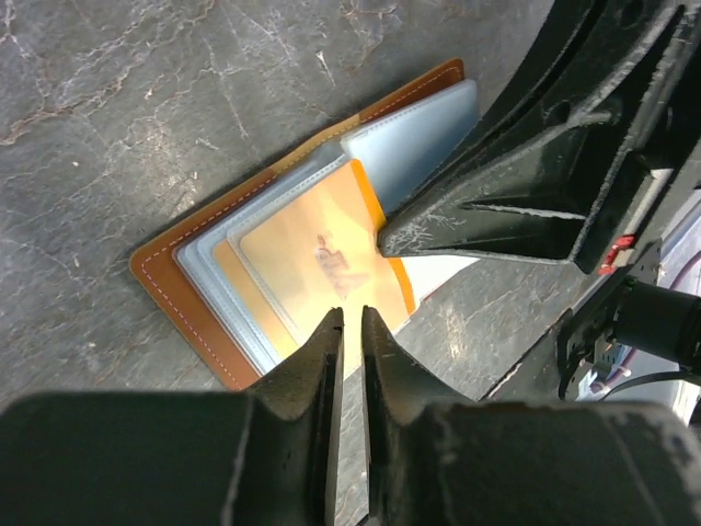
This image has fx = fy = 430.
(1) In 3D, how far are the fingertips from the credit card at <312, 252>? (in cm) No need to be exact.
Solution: 3 cm
